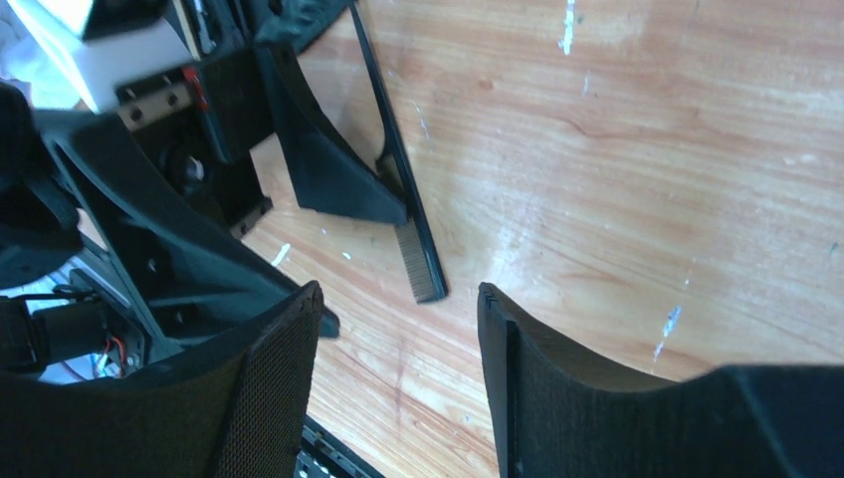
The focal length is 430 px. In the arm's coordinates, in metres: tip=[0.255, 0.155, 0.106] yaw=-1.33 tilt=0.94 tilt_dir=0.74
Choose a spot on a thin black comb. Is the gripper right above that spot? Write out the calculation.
Thin black comb: at (423, 266)
Going straight down, the gripper lands at: (505, 261)
Error right in the image ≈ -0.052 m
Error up in the image ≈ -0.007 m
Image right, in the arm's axes = (cos(yaw), sin(yaw)) = (cos(-1.33), sin(-1.33)) = (0.238, -0.971)
Image up, in the arm's axes = (-sin(yaw), cos(yaw)) = (0.971, 0.238)
Move = error right * image right + error up * image up = -0.052 * (0.238, -0.971) + (-0.007) * (0.971, 0.238) = (-0.019, 0.049) m
Goal = tip + move = (0.255, 0.155) + (-0.019, 0.049) = (0.236, 0.204) m
Length of the move = sqrt((-0.019)^2 + 0.049^2) = 0.053 m
Lined up (within 0.02 m)? 0.053 >= 0.02, so no
